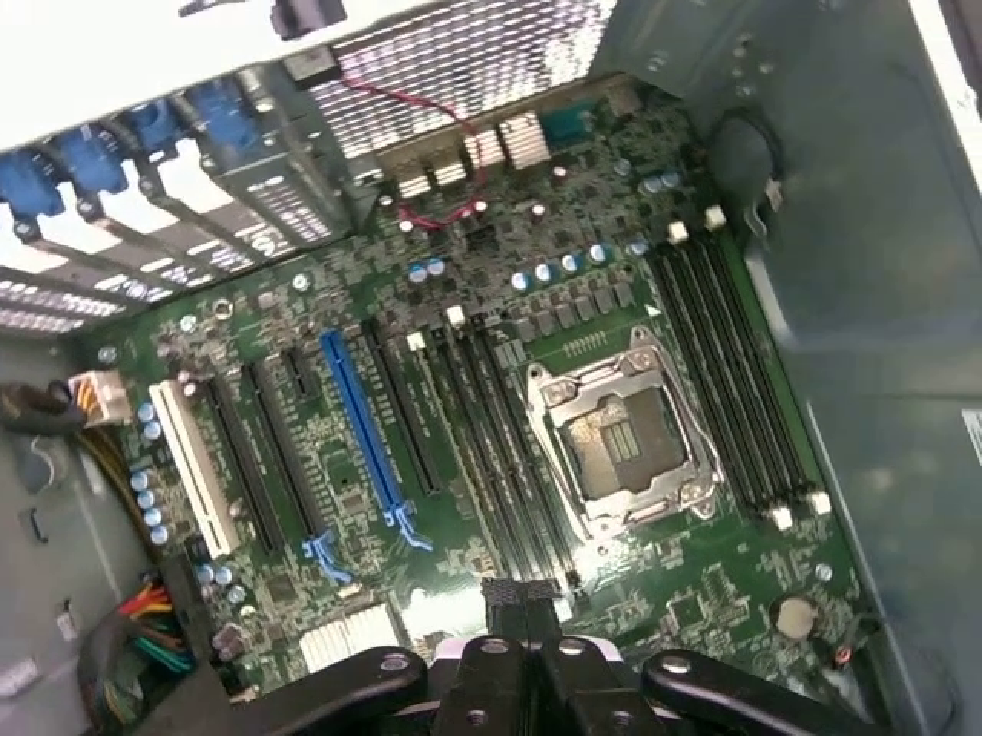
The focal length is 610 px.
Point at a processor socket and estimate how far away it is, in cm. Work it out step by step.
Pixel: (629, 451)
Opposite edges: (594, 364), (656, 519)
Apparent size = √((656 − 594)² + (519 − 364)²) = 167 px
Real size ≈ 8.3 cm
Depth = focal length × real size / apparent size = 610 × 8.3 / 167 = 30.3 cm
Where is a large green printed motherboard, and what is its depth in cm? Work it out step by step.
Pixel: (365, 387)
Opposite edges: (202, 588), (775, 358)
Apparent size = √((775 − 202)² + (588 − 358)²) = 617 px
Real size ≈ 30.3 cm
Depth = focal length × real size / apparent size = 610 × 30.3 / 617 = 30.0 cm
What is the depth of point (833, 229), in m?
0.236
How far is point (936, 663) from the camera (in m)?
0.272
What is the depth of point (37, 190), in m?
0.175
